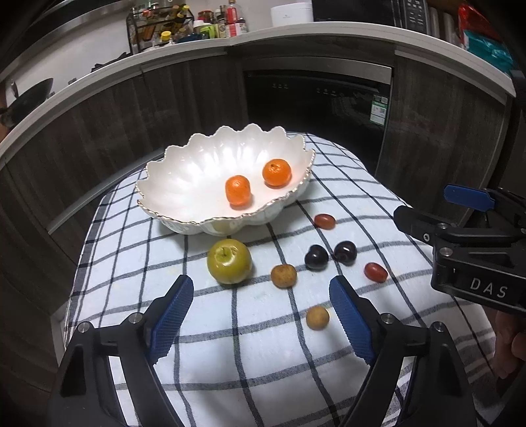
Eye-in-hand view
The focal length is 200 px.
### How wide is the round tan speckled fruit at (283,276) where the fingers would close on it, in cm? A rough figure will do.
3cm

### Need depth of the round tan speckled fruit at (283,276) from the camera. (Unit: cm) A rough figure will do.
20cm

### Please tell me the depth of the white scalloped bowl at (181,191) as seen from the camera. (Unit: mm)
340mm

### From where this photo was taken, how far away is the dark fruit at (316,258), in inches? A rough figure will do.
8in

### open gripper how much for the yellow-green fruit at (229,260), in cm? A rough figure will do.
5cm

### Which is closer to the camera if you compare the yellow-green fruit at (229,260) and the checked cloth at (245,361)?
The checked cloth

